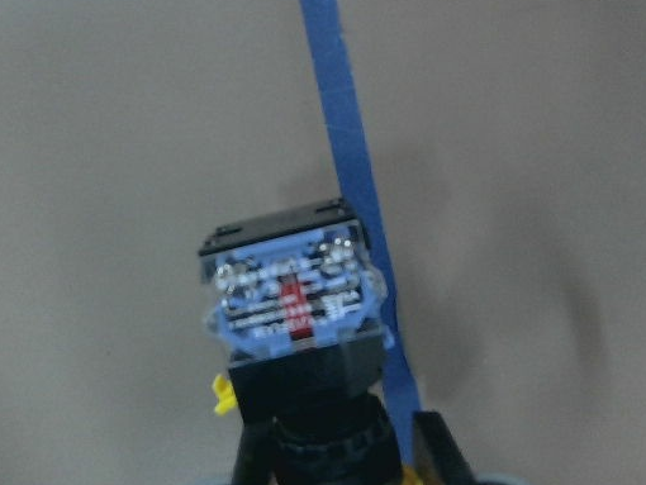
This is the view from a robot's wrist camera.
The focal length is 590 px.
- Estimate, in the real 3D scene, the distance from pixel (549, 329) to pixel (612, 48). I need it in mm. No need to be exact. Reply in plain English.
- The direct distance between pixel (549, 329) and pixel (612, 48) works out to 77 millimetres.
- depth from camera for pixel (612, 48)
I need it in mm. No need to be exact. Reply in plain English.
- The distance between the camera and pixel (612, 48) comes out to 155 millimetres.
- Please tell me the depth of pixel (234, 171) as seen from the camera. I need it in mm. No need to be exact. Reply in plain English.
- The range from the camera to pixel (234, 171) is 168 millimetres.
